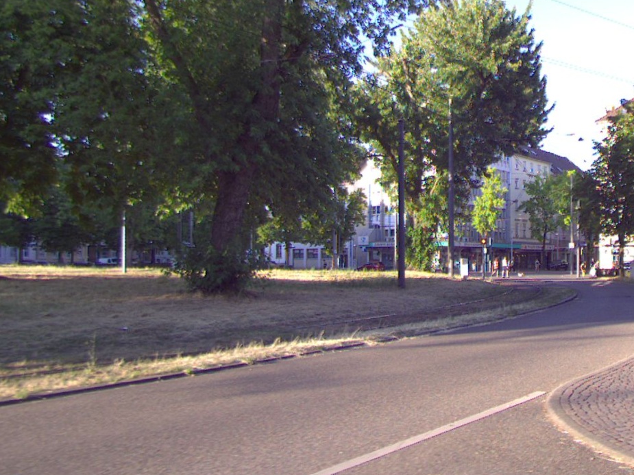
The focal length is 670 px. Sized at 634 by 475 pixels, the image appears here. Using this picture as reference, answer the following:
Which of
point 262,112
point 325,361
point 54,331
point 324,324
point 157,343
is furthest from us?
point 262,112

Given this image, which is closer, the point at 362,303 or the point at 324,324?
the point at 324,324

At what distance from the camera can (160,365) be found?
9.33m

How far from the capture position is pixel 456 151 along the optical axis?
141 ft

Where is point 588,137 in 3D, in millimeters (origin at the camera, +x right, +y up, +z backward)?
(22027, 7903, -52191)

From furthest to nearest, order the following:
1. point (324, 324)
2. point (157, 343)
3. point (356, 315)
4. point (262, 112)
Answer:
point (262, 112)
point (356, 315)
point (324, 324)
point (157, 343)

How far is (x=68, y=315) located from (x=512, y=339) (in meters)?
8.79

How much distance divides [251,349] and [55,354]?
2.88 metres

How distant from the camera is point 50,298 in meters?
17.1

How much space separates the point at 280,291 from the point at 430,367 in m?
11.9

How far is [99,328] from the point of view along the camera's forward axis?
13.3 meters

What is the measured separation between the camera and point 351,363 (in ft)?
30.0

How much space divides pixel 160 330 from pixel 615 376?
910 cm

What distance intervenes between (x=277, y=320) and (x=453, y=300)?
777 cm

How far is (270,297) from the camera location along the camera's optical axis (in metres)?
18.9

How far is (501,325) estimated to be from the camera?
1362cm

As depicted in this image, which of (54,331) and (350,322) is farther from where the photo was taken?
(350,322)

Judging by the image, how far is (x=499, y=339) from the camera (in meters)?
11.3

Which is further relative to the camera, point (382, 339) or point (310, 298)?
point (310, 298)

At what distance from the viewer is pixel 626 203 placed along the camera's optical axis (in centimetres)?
4440

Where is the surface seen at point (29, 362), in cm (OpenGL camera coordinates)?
(-391, -168, -1030)

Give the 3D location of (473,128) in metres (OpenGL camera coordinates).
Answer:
(10.78, 7.24, -45.45)

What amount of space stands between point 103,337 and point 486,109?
40929 mm
